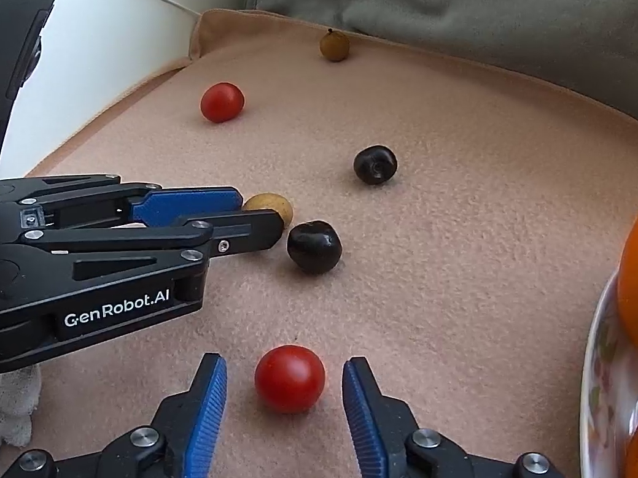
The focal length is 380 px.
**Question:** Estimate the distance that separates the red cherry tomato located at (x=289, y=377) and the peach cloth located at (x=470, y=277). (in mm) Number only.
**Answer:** 92

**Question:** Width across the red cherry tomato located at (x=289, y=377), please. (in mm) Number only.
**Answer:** 24

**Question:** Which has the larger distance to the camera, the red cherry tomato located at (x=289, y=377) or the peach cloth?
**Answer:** peach cloth

